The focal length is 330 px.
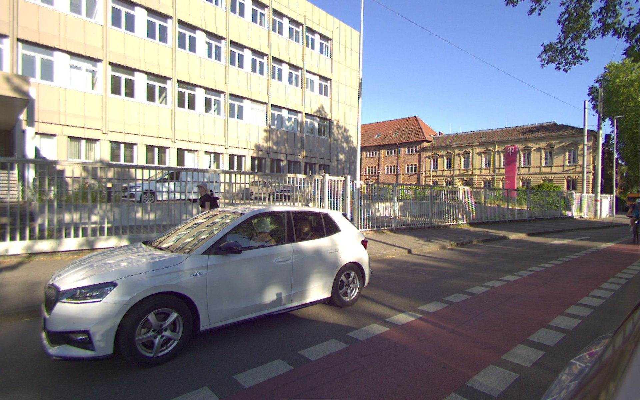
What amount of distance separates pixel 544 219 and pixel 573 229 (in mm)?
3764

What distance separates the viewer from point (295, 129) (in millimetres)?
35891

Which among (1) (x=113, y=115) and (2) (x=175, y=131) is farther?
(2) (x=175, y=131)

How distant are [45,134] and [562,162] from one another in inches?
2282

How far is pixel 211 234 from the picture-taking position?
11.8 feet

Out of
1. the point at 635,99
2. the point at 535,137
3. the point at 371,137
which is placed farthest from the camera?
the point at 371,137

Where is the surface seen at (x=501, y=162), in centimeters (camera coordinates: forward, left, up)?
(5222, -2936, 506)

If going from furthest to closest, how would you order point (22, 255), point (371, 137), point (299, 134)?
1. point (371, 137)
2. point (299, 134)
3. point (22, 255)

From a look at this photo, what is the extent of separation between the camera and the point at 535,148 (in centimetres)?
4893

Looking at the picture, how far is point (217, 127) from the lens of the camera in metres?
29.0

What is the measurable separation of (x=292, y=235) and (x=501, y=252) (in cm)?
779

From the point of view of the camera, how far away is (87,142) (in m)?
22.6

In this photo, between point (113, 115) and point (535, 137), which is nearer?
point (113, 115)

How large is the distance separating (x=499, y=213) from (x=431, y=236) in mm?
9482

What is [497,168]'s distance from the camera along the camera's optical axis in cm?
5262

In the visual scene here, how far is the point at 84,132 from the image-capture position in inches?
867

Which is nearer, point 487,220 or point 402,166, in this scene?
point 487,220

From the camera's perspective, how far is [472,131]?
5941 cm

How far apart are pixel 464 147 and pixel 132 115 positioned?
50.1 meters

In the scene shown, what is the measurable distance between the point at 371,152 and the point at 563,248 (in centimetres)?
6033

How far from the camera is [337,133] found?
40272 mm

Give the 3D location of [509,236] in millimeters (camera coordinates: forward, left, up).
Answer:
(13507, -7909, -1574)

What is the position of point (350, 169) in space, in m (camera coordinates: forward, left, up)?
(42.21, -4.47, 3.30)
